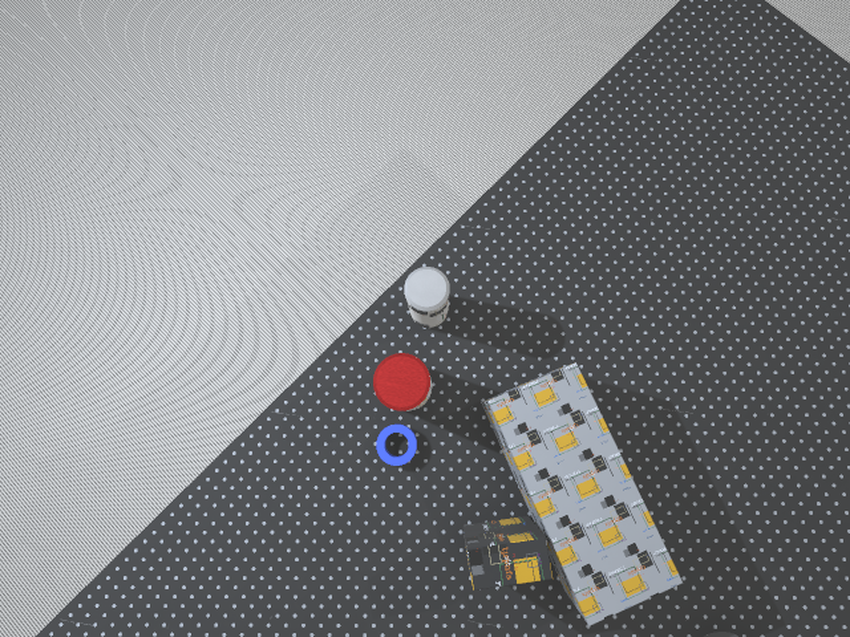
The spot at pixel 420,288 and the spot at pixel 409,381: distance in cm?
10.7
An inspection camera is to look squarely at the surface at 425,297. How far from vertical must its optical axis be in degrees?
0
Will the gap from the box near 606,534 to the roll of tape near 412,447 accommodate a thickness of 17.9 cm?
no
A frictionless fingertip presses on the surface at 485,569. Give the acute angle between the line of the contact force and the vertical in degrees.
0
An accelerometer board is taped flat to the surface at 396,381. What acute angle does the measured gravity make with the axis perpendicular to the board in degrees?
0
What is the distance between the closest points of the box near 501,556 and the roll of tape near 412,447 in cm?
10.8
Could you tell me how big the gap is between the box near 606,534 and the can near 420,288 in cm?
12.0
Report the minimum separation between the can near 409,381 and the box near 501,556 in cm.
16.1
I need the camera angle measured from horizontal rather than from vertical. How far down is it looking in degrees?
80
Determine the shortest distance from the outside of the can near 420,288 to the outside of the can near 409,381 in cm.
5.1
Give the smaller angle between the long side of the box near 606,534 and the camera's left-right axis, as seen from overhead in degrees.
67
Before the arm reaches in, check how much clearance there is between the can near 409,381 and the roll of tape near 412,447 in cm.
1.9
